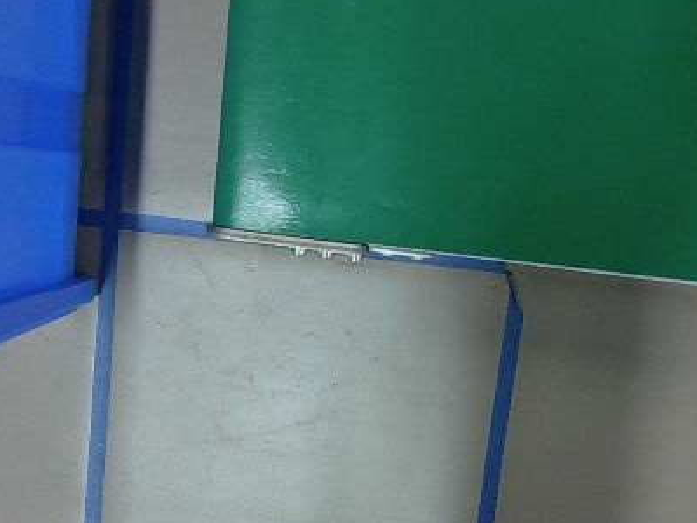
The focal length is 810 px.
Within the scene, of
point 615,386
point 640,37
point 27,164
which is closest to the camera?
point 640,37

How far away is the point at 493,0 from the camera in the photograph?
0.383 meters

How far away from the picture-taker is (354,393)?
48.3 centimetres

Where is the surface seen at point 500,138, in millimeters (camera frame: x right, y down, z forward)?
(74, -59, 389)

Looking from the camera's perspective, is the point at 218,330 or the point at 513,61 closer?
the point at 513,61

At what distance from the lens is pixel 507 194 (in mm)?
391

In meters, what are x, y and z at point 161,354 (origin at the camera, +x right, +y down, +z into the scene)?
(-0.111, 0.056, 0.492)

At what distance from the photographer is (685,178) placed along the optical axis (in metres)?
0.381

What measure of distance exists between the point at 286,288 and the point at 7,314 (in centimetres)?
15.0

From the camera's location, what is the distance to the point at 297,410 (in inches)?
19.20

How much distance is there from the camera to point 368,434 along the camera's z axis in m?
0.485

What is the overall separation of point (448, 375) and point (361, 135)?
0.528 ft

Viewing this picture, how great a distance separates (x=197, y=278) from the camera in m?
0.485

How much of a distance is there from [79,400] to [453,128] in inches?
11.11

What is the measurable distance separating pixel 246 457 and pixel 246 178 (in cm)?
18.4

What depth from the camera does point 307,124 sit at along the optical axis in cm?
39.8

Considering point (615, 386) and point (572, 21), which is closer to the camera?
point (572, 21)

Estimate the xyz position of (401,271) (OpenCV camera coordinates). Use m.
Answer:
(0.031, 0.006, 0.471)

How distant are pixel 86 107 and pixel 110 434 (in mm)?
195

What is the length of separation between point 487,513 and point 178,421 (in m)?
0.195

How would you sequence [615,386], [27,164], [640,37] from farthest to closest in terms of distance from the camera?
[615,386] → [27,164] → [640,37]

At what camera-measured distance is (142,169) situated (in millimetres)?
481
